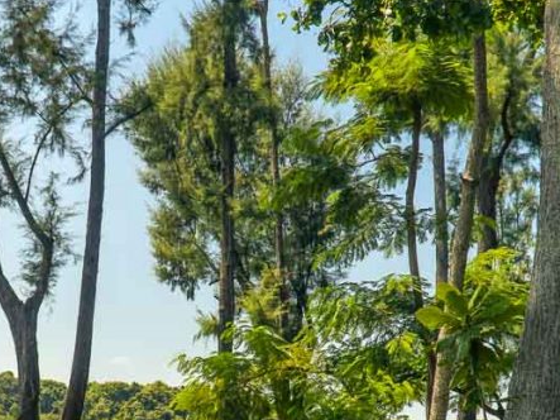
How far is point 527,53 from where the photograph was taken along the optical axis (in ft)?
72.5

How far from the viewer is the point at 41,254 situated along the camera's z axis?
2183 cm

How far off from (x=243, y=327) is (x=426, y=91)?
630 centimetres

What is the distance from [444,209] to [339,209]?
5755mm

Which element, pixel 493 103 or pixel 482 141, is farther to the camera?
pixel 493 103

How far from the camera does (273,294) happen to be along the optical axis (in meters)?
24.7

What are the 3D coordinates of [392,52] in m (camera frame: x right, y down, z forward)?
(1.41, -2.01, 12.06)

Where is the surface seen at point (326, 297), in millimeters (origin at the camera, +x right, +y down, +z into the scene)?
(663, 1289, 13629)

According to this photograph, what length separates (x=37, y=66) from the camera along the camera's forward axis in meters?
21.2

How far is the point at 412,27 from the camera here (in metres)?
8.85

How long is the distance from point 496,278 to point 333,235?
34.1 ft

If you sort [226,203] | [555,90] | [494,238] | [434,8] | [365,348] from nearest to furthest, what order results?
[555,90] → [434,8] → [365,348] → [494,238] → [226,203]

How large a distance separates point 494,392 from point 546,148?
1.64 meters

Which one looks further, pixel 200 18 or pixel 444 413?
pixel 200 18

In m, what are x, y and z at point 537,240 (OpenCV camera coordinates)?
(1.39, 0.17, 5.28)

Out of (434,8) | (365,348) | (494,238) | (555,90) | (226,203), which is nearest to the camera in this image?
(555,90)

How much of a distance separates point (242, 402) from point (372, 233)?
4.81 meters

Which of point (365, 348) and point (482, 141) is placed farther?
point (365, 348)

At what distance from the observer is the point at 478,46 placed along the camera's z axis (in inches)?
395

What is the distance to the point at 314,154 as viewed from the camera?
13.0 meters

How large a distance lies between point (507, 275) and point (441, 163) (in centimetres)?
682

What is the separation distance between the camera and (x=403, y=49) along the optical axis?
11873mm

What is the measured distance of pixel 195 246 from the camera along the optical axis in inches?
1074
